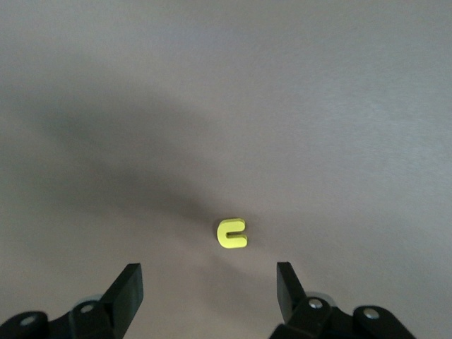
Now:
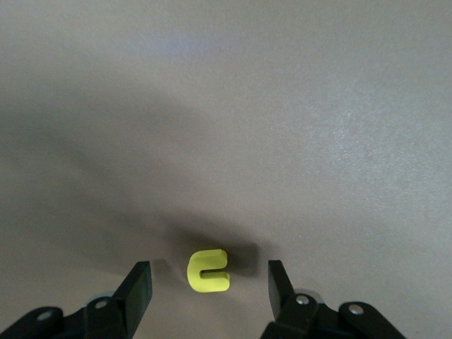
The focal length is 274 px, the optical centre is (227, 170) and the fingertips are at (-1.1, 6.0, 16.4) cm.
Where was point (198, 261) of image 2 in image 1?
[225, 226]
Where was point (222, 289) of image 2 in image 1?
[241, 246]
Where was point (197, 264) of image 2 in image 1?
[224, 228]
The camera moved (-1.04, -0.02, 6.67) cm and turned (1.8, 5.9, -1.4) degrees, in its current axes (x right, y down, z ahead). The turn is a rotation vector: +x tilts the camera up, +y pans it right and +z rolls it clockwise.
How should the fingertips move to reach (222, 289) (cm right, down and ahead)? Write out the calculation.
In image 1: (241, 246)
Lens distortion: small
Without the rotation = (241, 246) rotated by (-1.8, -5.9, 1.4) degrees = (211, 255)
Parallax in y = 255 - 289 = -34 px
Pixels from centre = 255 - 170 = 85 px
Depth = (focal length * move down - pixels from centre * move ahead) / parallax = (274 * (-0.02) - 85 * 6.67) / (-34) = (-5.48 - 566.95) / (-34) = -572.43 / (-34) = 16.8 cm
Right of the camera = (x - centre x) * depth / focal length = (222 - 227) * 16.8 / 274 = -0.3 cm
Down from the camera = (y - centre y) * depth / focal length = (289 - 170) * 16.8 / 274 = 7.3 cm
Offset = (right, down, depth) - fingertips = (-0.3, 7.3, 16.8) - (-1.1, 6.0, 16.4) = (0.8, 1.3, 0.4) cm
Between the fingers? maybe
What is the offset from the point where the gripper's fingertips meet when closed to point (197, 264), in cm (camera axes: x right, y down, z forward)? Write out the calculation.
In image 1: (224, 228)
Lens distortion: small
Without the rotation = (224, 228) rotated by (-1.8, -5.9, 1.4) degrees = (194, 237)
Parallax in y = 237 - 264 = -27 px
Pixels from centre = 237 - 170 = 67 px
Depth = (focal length * move down - pixels from centre * move ahead) / parallax = (274 * (-0.02) - 67 * 6.67) / (-27) = (-5.48 - 446.89) / (-27) = -452.37 / (-27) = 16.8 cm
Right of the camera = (x - centre x) * depth / focal length = (197 - 227) * 16.8 / 274 = -1.8 cm
Down from the camera = (y - centre y) * depth / focal length = (264 - 170) * 16.8 / 274 = 5.8 cm
Offset = (right, down, depth) - fingertips = (-1.8, 5.8, 16.8) - (-1.1, 6.0, 16.4) = (-0.7, -0.2, 0.4) cm
Between the fingers? yes
